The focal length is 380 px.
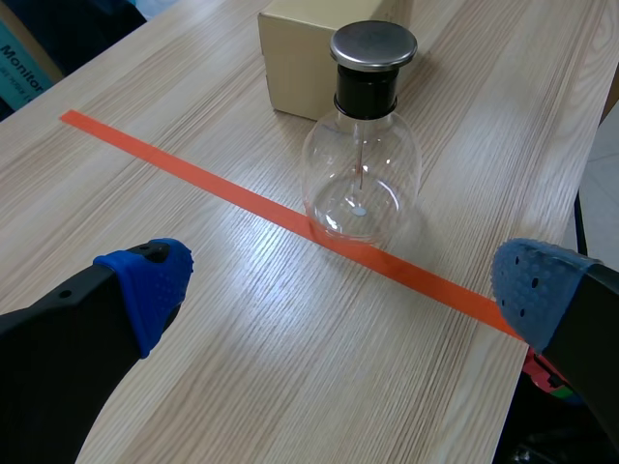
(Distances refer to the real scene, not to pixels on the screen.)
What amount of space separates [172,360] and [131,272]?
0.719ft

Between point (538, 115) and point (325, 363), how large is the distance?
0.33 meters

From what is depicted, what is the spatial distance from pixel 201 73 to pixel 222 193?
0.20 metres

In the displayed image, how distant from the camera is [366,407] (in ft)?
0.83

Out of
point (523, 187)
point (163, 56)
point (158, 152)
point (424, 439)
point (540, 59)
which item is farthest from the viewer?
point (163, 56)

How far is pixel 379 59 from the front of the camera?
20.6 centimetres

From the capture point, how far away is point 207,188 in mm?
367

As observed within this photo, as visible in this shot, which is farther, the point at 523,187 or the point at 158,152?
the point at 158,152

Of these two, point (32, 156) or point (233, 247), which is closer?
point (233, 247)

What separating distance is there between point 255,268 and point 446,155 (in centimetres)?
21.2

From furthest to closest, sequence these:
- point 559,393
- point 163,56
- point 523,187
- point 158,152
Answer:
point 163,56
point 158,152
point 523,187
point 559,393

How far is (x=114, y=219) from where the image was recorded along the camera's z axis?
35.5 centimetres

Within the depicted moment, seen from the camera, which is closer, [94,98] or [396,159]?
[396,159]

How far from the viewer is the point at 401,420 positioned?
0.25 metres

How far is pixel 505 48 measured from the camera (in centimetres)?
45.1

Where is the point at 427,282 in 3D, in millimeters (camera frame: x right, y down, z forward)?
(90, 33, 297)

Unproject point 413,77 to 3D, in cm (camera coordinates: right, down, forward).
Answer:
(11.5, -18.6, 43.3)

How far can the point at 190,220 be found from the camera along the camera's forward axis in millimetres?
348

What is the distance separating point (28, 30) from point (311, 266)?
50.7cm

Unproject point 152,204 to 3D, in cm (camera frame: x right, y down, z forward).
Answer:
(-15.3, -3.4, 36.2)

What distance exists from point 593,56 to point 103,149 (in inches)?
22.09

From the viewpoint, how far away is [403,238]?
1.052 feet

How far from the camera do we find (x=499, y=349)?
0.27 metres
